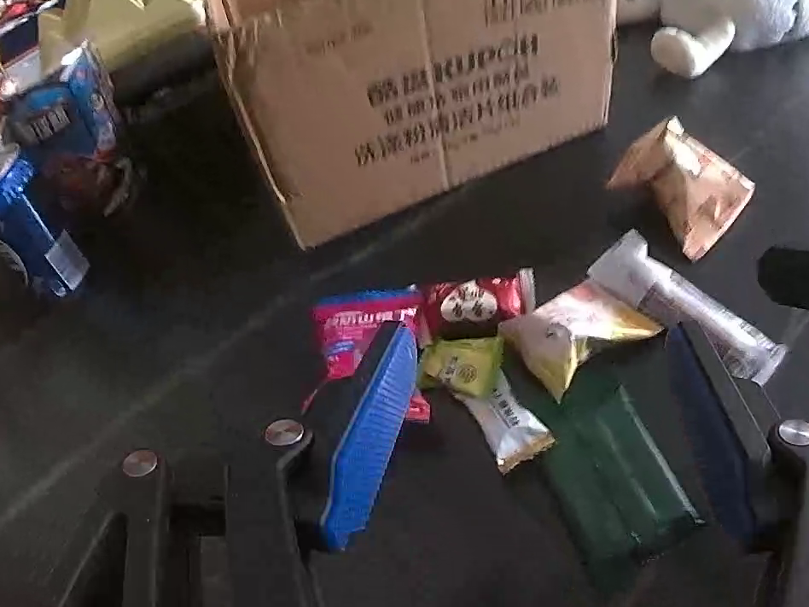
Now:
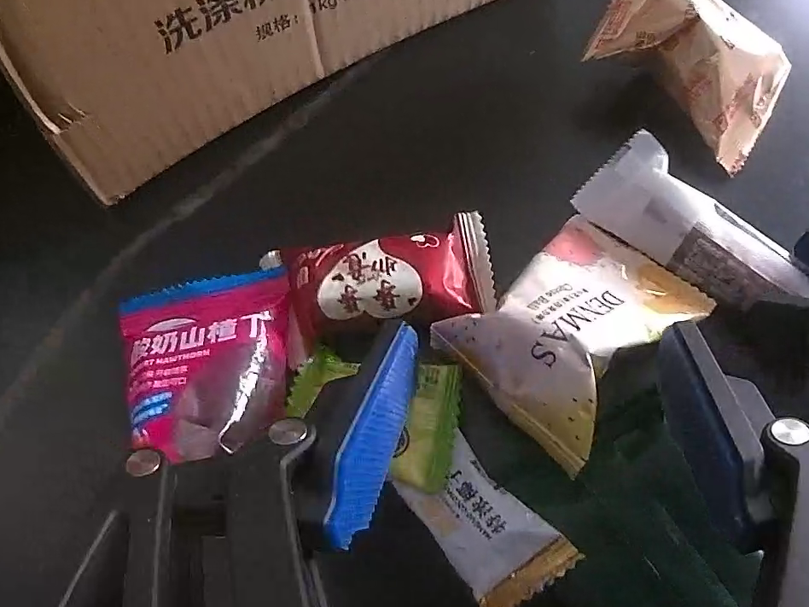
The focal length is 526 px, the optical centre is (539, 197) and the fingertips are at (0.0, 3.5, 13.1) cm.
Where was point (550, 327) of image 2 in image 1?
[555, 322]
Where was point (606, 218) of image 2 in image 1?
[605, 279]
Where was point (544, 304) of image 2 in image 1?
[555, 312]
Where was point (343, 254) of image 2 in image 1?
[456, 286]
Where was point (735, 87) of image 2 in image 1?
[697, 205]
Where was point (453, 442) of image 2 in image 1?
[498, 377]
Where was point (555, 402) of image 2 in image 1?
[551, 358]
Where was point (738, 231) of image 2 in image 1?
[681, 290]
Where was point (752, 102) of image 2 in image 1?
[713, 213]
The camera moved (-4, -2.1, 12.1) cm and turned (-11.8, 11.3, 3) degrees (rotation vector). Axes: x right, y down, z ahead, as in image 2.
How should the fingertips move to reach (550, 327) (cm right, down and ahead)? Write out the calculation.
Match in image 1: (555, 322)
Lens distortion: small
Without the rotation = (555, 322) rotated by (11.8, -11.3, -3) degrees = (455, 214)
Disparity in y = 214 - 327 = -113 px
Pixels from centre = 214 - 197 = 17 px
Depth = (focal length · move down - pixels from centre · move ahead) / disparity = (526 · (-2.1) - 17 · 12.1) / (-113) = (-1104.6 - 205.7) / (-113) = -1310.3 / (-113) = 11.6 cm
Right of the camera = (x - centre x) · depth / focal length = (550 - 539) · 11.6 / 526 = 0.2 cm
Down from the camera = (y - centre y) · depth / focal length = (327 - 197) · 11.6 / 526 = 2.9 cm
Offset = (right, down, depth) - fingertips = (0.2, 2.9, 11.6) - (0.0, 3.5, 13.1) = (0.2, -0.6, -1.5) cm
Between the fingers? yes
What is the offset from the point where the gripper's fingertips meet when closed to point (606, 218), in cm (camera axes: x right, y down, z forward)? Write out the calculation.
Match in image 1: (605, 279)
Lens distortion: small
Without the rotation = (605, 279) rotated by (11.8, -11.3, -3) degrees = (502, 169)
Disparity in x = 502 - 606 = -104 px
Pixels from centre = 502 - 539 = -37 px
Depth = (focal length · move right - pixels from centre · move ahead) / disparity = (526 · (-4) - (-37) · 12.1) / (-104) = (-2104 - (-447.7)) / (-104) = -1656.3 / (-104) = 15.9 cm
Right of the camera = (x - centre x) · depth / focal length = (606 - 539) · 15.9 / 526 = 2.0 cm
Down from the camera = (y - centre y) · depth / focal length = (218 - 197) · 15.9 / 526 = 0.6 cm
Offset = (right, down, depth) - fingertips = (2.0, 0.6, 15.9) - (0.0, 3.5, 13.1) = (2.0, -2.9, 2.8) cm
Between the fingers? no
